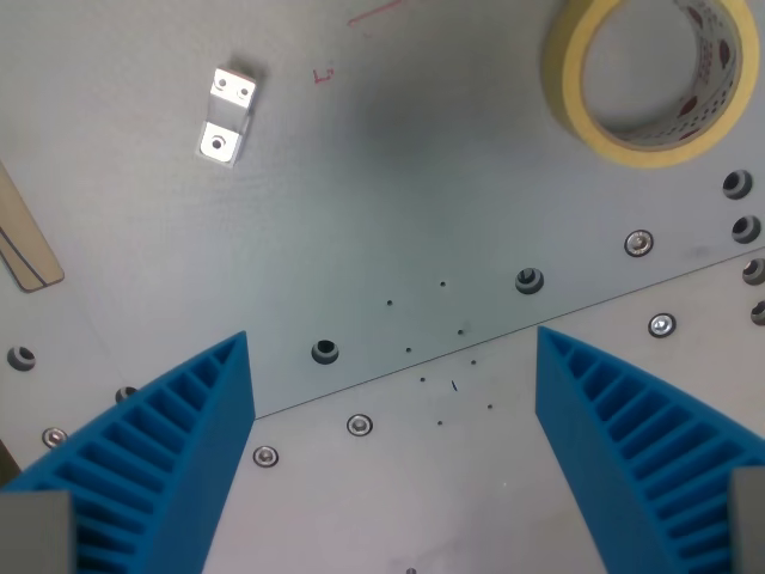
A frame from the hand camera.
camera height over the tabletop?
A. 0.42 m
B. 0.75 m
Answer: A
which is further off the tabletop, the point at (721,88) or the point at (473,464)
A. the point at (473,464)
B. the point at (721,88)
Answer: B
